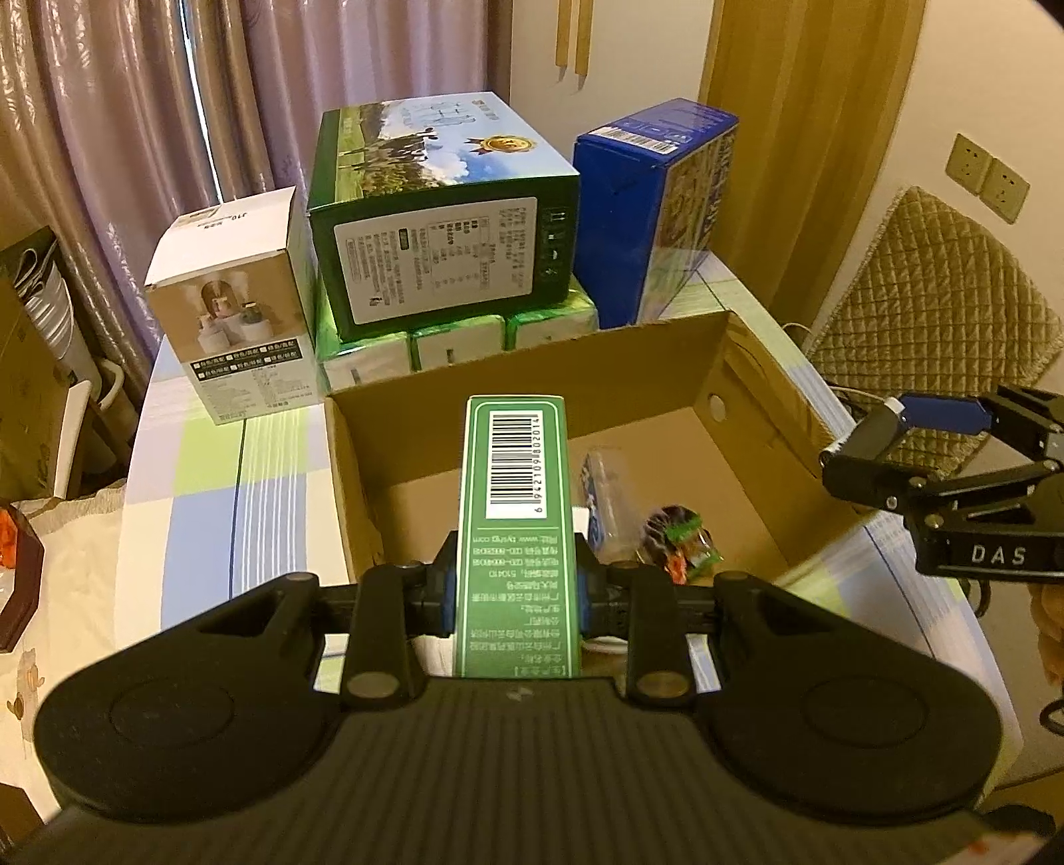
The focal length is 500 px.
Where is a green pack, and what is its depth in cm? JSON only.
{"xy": [519, 620], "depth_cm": 10.6}
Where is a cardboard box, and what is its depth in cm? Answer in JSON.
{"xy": [231, 275], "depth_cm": 33.4}
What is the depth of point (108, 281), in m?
1.051
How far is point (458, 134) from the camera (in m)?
0.383
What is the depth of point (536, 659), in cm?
10.0
